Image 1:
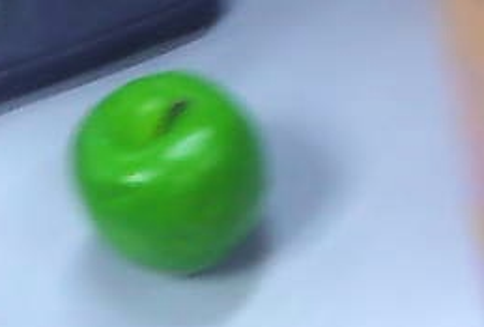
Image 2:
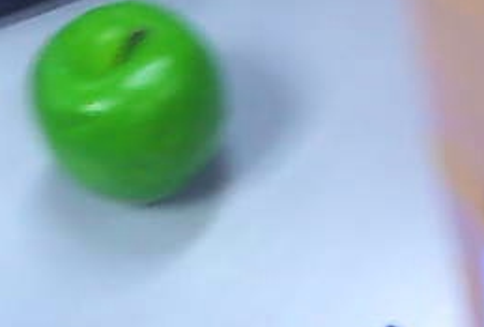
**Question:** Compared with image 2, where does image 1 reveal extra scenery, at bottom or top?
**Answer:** top

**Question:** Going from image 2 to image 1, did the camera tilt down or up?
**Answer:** up

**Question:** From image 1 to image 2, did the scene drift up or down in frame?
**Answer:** up

